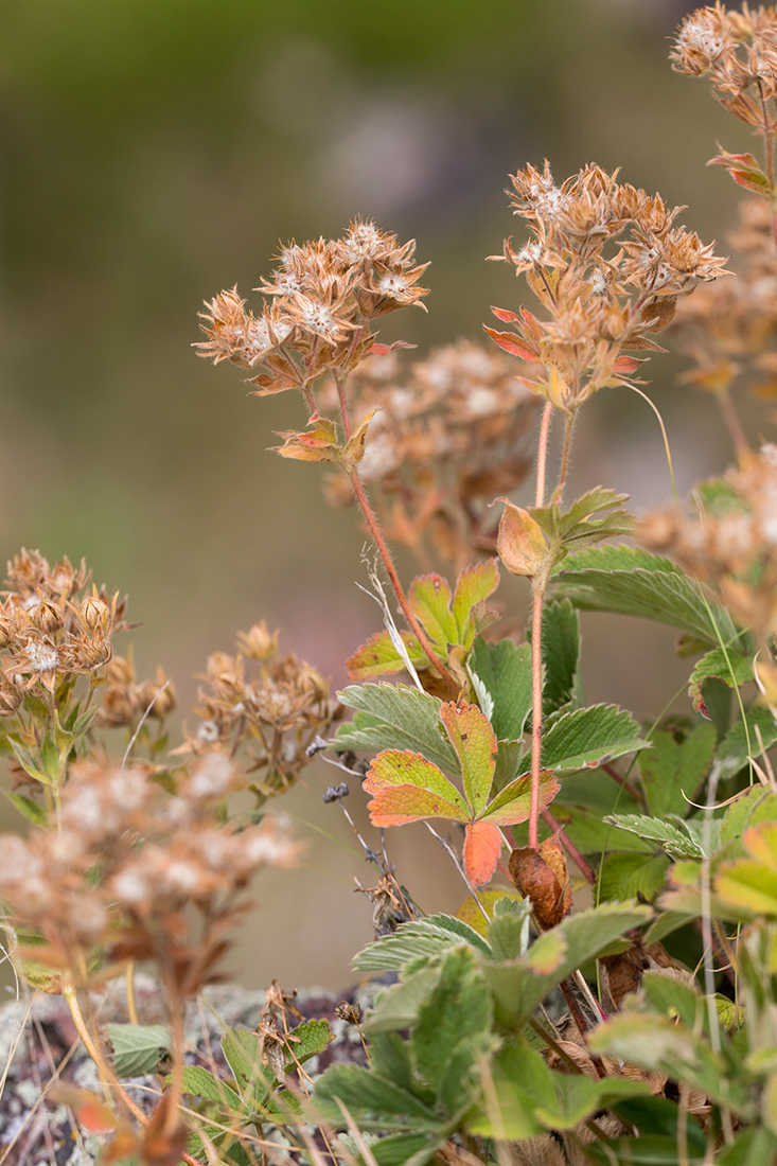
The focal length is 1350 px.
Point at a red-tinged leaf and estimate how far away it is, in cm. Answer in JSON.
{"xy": [472, 749], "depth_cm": 31.3}
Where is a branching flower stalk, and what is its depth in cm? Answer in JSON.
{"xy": [583, 339], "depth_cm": 29.6}
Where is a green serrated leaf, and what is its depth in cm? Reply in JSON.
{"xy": [645, 590], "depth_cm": 34.9}
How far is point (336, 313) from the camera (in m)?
0.32
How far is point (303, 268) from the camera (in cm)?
32.5
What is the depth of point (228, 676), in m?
0.38
